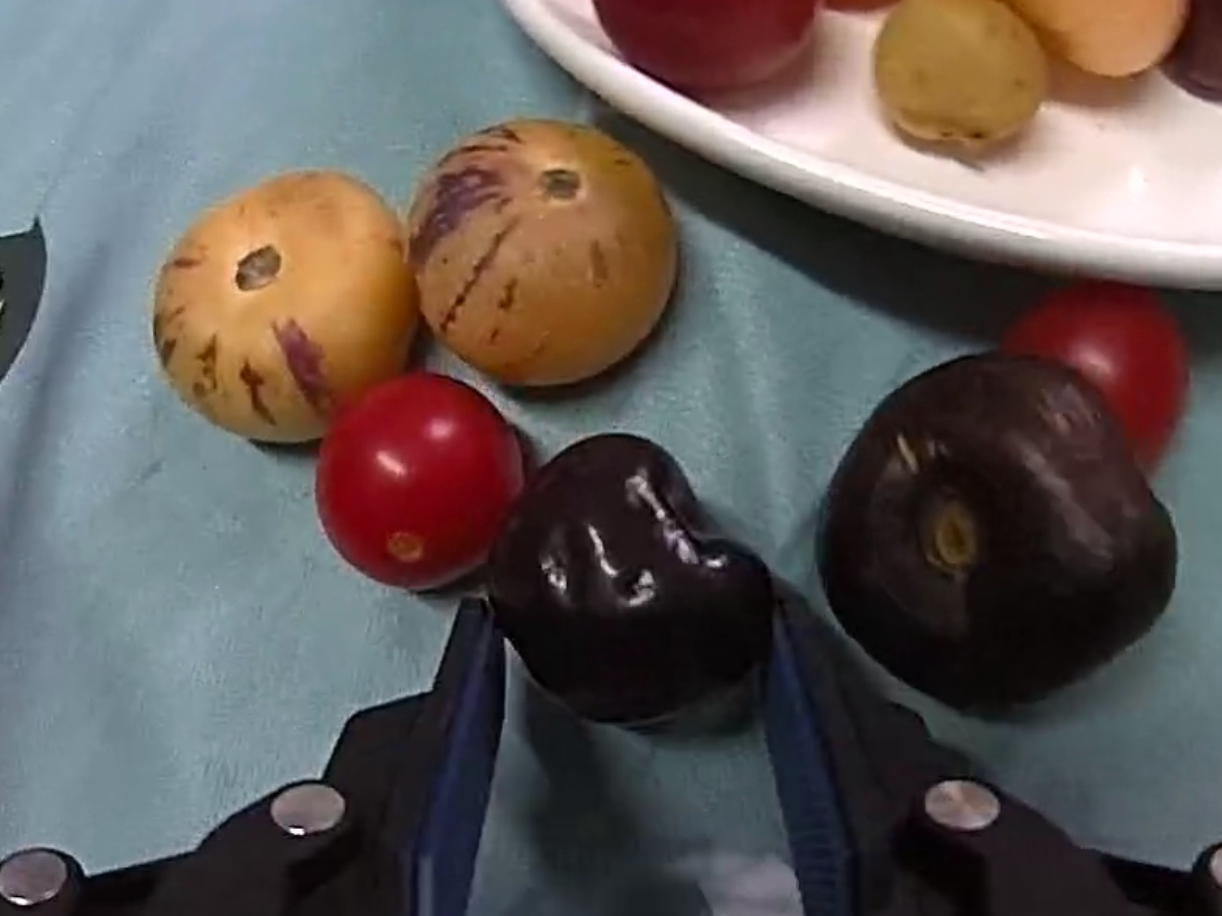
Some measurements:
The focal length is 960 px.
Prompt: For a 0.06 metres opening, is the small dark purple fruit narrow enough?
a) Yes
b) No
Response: a)

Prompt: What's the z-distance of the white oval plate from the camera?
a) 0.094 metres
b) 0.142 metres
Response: b)

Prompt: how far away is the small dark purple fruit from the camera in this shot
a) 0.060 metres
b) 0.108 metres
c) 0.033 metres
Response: b)

